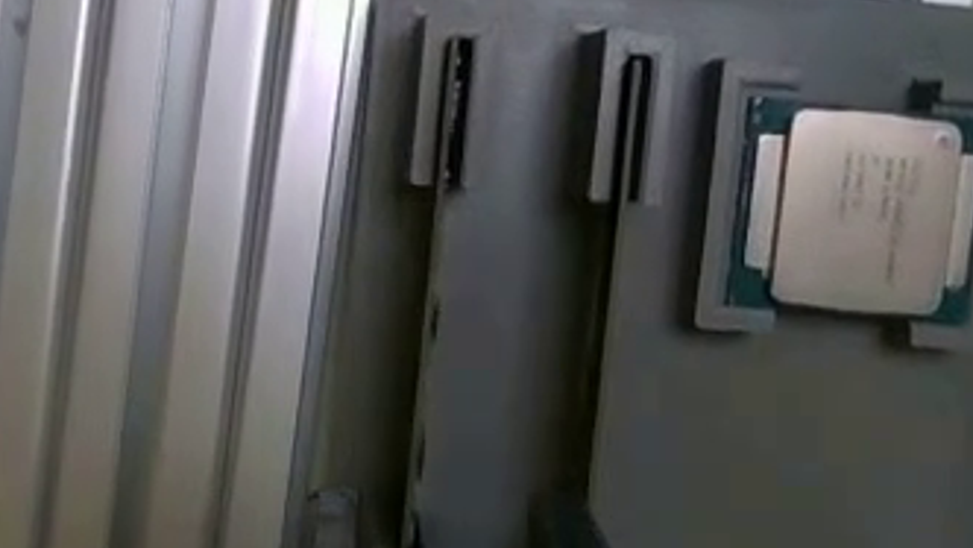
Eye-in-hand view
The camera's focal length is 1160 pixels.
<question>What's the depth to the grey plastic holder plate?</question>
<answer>By my estimate, the grey plastic holder plate is 25.8 cm from the camera.</answer>
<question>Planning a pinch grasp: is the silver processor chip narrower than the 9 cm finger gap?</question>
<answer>yes</answer>
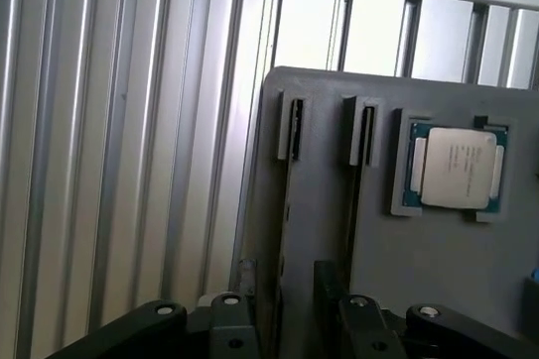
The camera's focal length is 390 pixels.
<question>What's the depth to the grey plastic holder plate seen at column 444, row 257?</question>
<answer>By my estimate, the grey plastic holder plate seen at column 444, row 257 is 22.2 cm from the camera.</answer>
